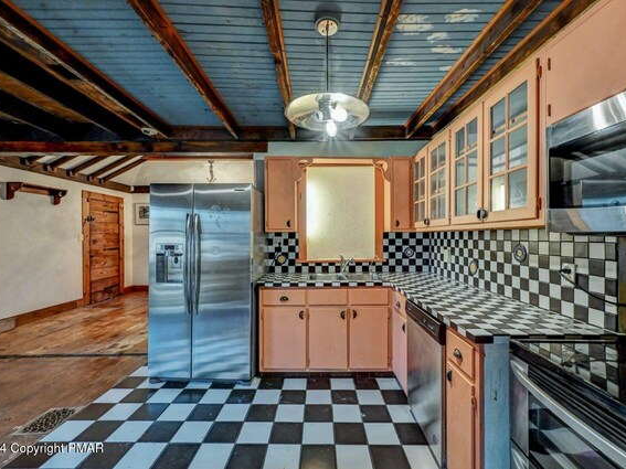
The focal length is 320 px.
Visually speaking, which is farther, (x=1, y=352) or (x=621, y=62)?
(x=1, y=352)

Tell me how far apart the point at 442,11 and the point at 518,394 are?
1.82m

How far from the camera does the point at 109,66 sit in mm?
2149

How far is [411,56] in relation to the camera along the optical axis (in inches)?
79.7

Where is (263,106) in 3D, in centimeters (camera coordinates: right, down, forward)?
(-44, -113, 280)

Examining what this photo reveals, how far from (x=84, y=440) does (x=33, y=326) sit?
3.48 meters

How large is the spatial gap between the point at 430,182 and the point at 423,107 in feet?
2.23

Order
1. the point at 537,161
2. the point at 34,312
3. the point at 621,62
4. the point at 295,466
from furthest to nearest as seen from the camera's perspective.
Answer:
1. the point at 34,312
2. the point at 295,466
3. the point at 537,161
4. the point at 621,62

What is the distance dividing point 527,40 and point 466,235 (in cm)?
138

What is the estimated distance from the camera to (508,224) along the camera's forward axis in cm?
158

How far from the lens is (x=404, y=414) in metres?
2.23

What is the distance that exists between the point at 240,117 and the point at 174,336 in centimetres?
209

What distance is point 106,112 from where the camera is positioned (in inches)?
118

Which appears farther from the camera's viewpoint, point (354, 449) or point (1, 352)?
point (1, 352)

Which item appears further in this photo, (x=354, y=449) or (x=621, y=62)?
(x=354, y=449)

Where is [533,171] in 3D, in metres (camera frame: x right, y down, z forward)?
(0.97, -0.28, 1.37)

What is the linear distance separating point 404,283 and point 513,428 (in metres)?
1.49

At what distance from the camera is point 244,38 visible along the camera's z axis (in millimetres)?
1839

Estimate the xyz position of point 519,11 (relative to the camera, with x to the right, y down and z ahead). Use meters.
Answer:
(1.00, -1.08, 1.51)

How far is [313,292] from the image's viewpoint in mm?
2750

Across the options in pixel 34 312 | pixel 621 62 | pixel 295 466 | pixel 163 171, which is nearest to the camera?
pixel 621 62

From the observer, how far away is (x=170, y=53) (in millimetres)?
1814

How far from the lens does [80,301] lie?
18.4 feet
